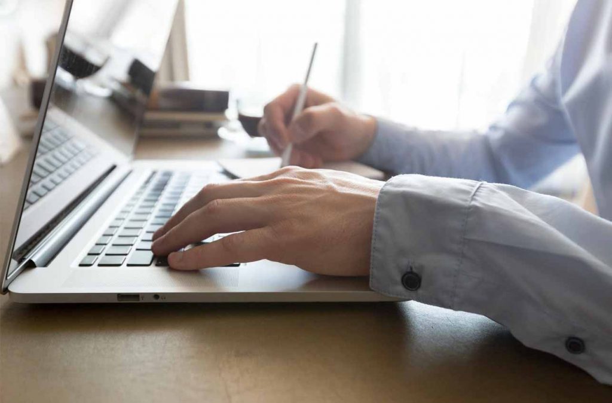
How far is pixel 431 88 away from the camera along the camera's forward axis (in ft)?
6.16

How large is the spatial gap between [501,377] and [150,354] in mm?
243

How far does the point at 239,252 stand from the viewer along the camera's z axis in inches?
16.2

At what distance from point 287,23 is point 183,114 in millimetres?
848

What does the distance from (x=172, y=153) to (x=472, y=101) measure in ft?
4.18

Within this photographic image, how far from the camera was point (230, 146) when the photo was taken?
114 centimetres

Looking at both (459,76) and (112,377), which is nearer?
(112,377)

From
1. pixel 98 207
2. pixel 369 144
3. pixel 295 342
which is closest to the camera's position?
pixel 295 342

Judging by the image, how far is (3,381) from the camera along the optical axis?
31 centimetres

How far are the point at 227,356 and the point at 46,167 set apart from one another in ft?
1.04

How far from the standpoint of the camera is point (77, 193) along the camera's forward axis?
614 millimetres

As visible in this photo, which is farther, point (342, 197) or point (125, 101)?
point (125, 101)

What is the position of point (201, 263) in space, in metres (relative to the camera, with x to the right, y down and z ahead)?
(-0.09, 0.05, 0.42)

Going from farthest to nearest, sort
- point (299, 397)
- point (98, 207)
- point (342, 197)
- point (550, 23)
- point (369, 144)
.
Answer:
point (550, 23), point (369, 144), point (98, 207), point (342, 197), point (299, 397)

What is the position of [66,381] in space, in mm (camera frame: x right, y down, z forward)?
(-153, 115, 307)

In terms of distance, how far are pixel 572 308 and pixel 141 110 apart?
37.5 inches

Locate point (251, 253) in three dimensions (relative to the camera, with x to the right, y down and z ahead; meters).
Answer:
(-0.05, 0.05, 0.41)

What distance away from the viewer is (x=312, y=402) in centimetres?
29

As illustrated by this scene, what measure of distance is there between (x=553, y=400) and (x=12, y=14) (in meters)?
1.05

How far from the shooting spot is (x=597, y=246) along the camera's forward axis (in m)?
0.39

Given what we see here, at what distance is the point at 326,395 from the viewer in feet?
0.99

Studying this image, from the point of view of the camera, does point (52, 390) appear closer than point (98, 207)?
Yes

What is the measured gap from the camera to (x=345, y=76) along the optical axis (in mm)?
1967
